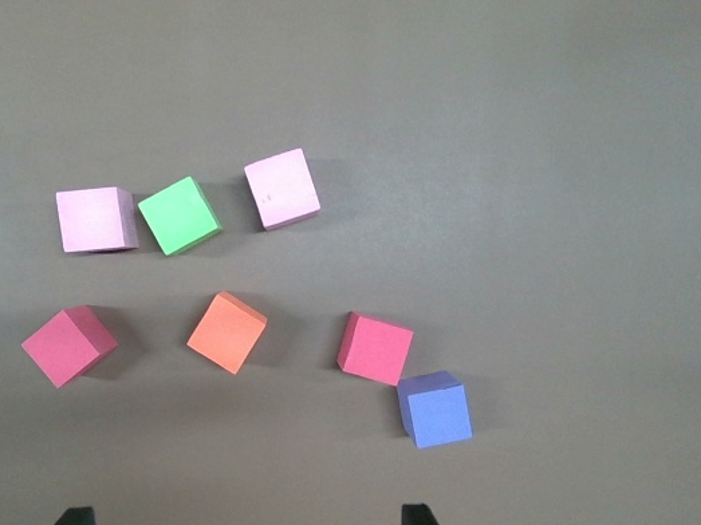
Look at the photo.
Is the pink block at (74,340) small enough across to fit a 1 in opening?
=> nope
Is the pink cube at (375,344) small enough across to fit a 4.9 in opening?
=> yep
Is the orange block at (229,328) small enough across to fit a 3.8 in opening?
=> yep
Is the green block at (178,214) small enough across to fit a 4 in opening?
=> yep
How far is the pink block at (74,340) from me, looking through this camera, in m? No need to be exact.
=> Close to 0.54 m.
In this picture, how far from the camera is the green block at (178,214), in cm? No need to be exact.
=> 52 cm or so.
